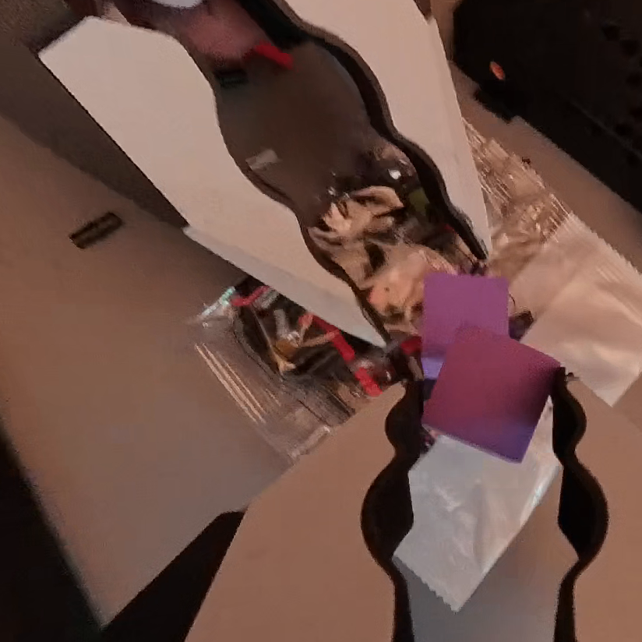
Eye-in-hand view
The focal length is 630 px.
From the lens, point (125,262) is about 24.4 cm away.
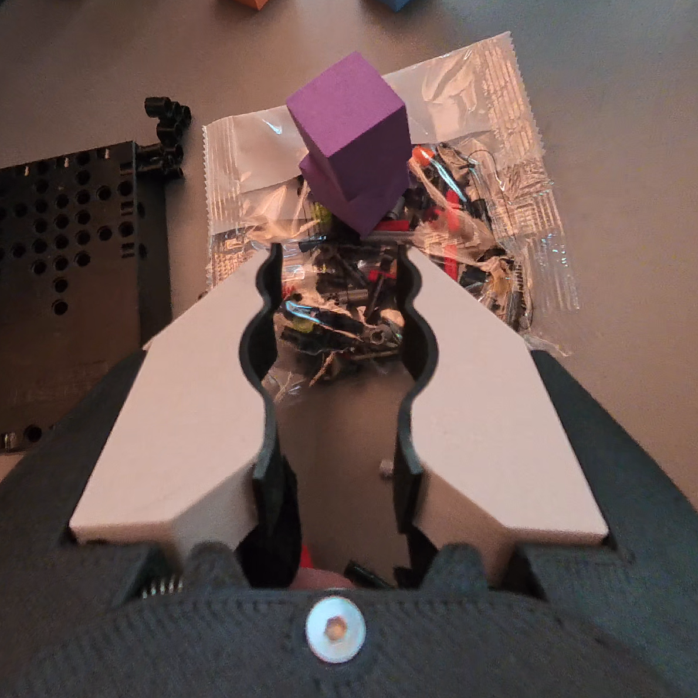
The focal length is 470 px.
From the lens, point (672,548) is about 6.4 cm away.
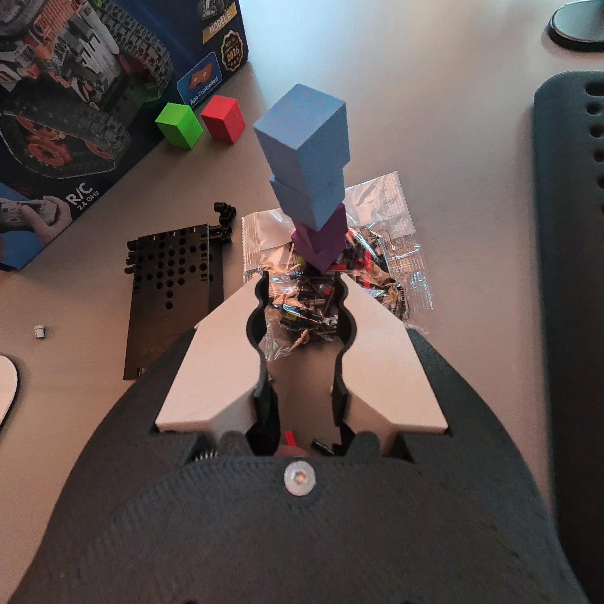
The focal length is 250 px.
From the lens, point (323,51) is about 26.7 cm away.
